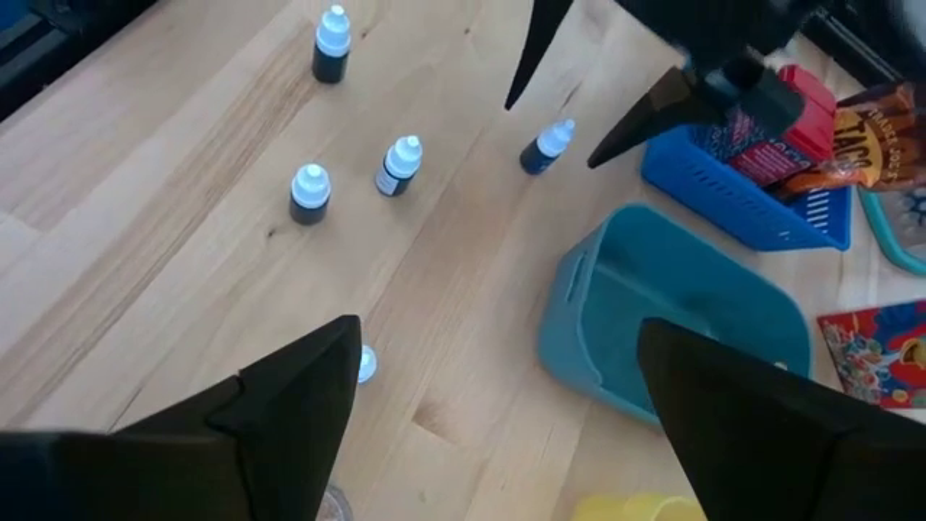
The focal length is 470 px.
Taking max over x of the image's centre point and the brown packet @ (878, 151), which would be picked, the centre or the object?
the object

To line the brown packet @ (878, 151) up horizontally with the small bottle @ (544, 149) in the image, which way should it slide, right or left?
left

